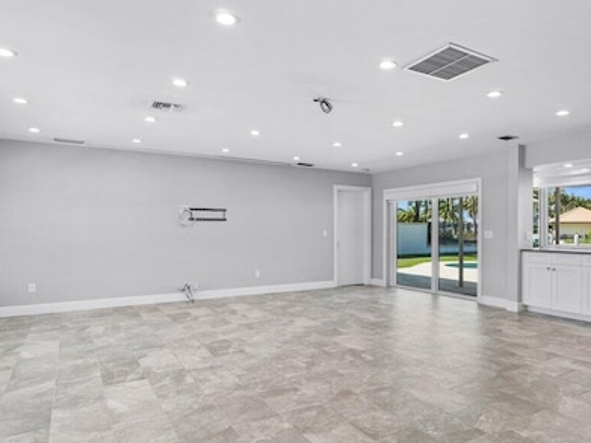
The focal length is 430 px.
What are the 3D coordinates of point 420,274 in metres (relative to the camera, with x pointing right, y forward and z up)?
(2.95, 9.66, -1.24)

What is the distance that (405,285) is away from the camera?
30.1ft

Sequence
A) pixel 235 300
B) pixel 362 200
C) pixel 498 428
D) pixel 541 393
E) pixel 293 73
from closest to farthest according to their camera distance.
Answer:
pixel 498 428, pixel 541 393, pixel 293 73, pixel 235 300, pixel 362 200

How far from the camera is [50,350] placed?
194 inches

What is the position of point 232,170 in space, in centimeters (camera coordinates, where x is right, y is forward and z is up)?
(-113, 840, 95)

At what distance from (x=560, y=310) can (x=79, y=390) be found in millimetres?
5808

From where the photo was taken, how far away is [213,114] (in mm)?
5158

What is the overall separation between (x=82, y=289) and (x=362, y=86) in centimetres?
561

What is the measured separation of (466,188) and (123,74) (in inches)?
222

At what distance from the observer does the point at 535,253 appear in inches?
235

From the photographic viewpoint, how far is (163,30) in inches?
121

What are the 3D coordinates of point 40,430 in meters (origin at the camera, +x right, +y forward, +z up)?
(-1.59, 2.97, -1.33)

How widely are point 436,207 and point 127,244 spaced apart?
556cm

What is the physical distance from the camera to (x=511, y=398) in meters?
2.95

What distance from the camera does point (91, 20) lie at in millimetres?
2982

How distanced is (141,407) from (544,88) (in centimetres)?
429

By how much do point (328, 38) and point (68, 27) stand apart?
1700 millimetres

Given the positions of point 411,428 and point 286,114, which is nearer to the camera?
point 411,428

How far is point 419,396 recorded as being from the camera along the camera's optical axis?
3.09 metres

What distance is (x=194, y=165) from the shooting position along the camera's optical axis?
8.10 meters

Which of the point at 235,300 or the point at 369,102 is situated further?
the point at 235,300

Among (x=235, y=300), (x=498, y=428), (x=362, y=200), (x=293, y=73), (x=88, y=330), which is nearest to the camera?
(x=498, y=428)

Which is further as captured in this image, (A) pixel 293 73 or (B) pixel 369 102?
(B) pixel 369 102
